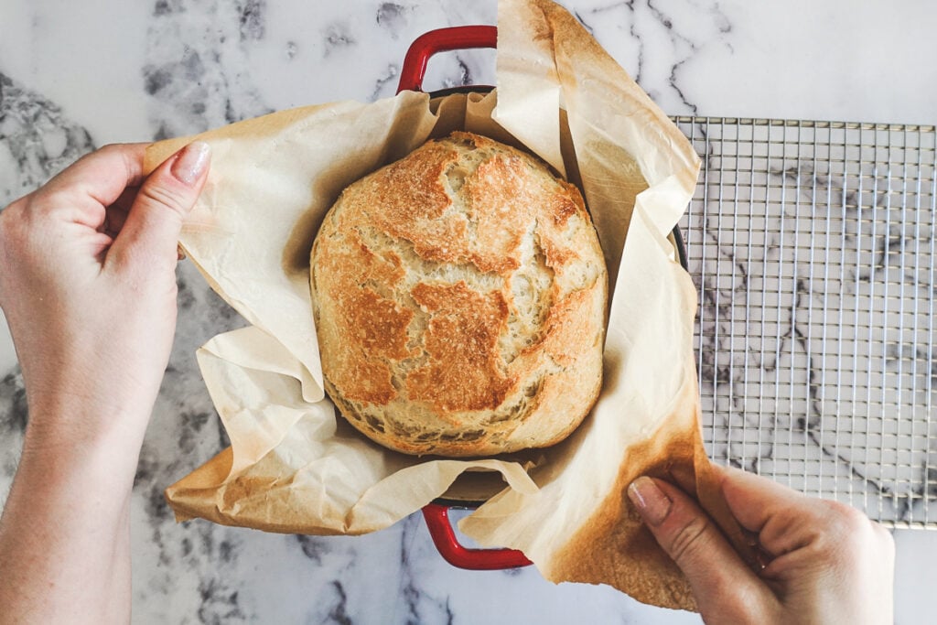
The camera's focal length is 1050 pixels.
Taking the bread loaf at (460, 301) as the reference, how far behind it is pixel (652, 8) in depth? In centimeters, please. Just the number.
Answer:
15.9
Compute the depth of the red dutch oven in camera coordinates. In centimeters, please. Just the number.
Answer:
64.6
How far does pixel (341, 265) lie from the point of view of this shot? In centimeters, please. Just the number.
Answer:
62.8
need distance the red dutch oven at (416, 82) to the bread loaf at (460, 301)
In centimeters, please. Just the number.
Answer:
14.3
Range to pixel (273, 322)? In centimeters, please. Just the number.
Answer:
63.0
How far from the camera would you say pixel (727, 178) is? In centimeters, please. Just the number.
Answer:
73.5
